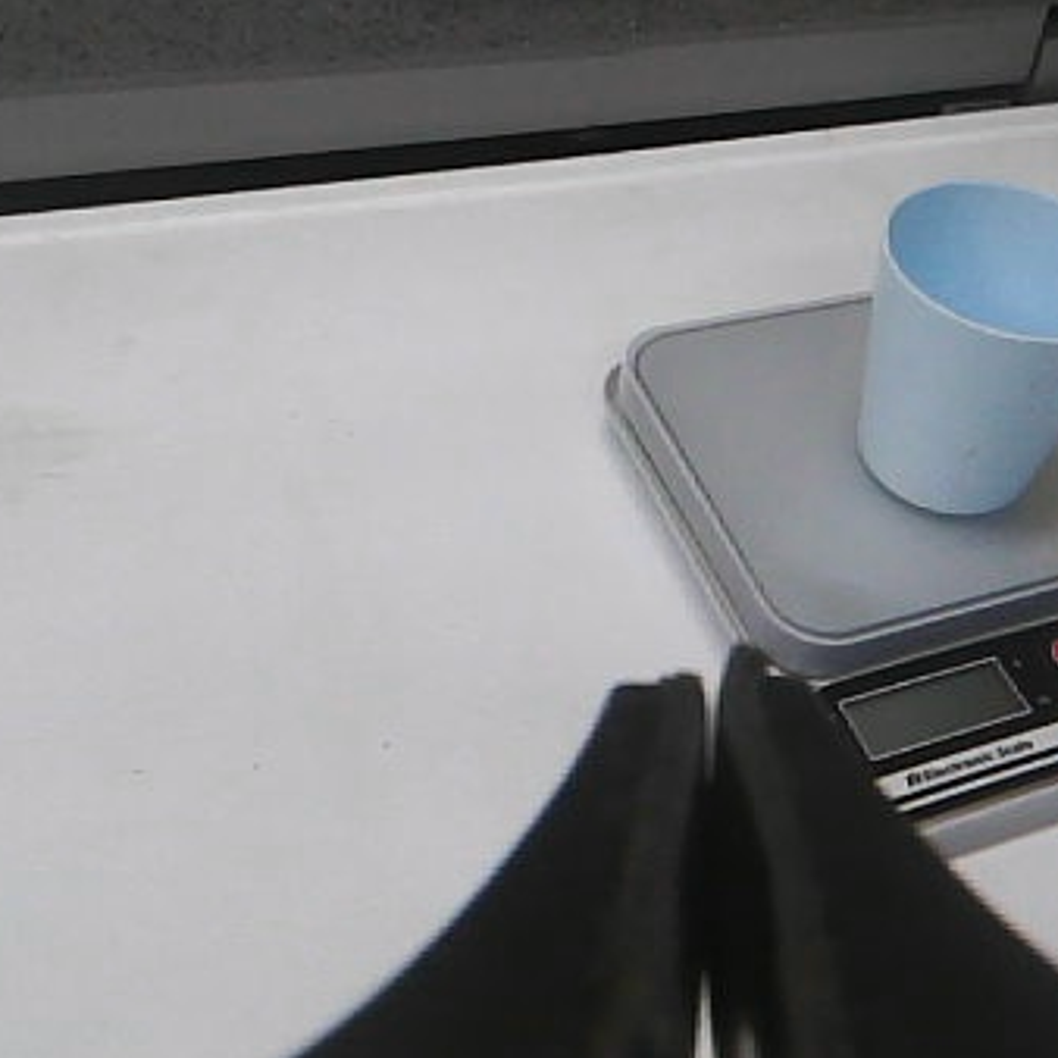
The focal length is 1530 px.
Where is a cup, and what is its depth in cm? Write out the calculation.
Pixel: (1006, 292)
Endpoints: (958, 513), (1026, 192)
Apparent span = √((1026 - 958)² + (513 - 192)²) = 328 px
Real span ≈ 10.0 cm
Depth = focal length × real span / apparent span = 1530 × 10.0 / 328 = 46.6 cm
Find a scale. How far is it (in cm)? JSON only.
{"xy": [1022, 674], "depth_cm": 45.6}
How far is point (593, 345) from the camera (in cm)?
57.6
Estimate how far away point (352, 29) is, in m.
0.58
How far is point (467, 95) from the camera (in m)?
0.64
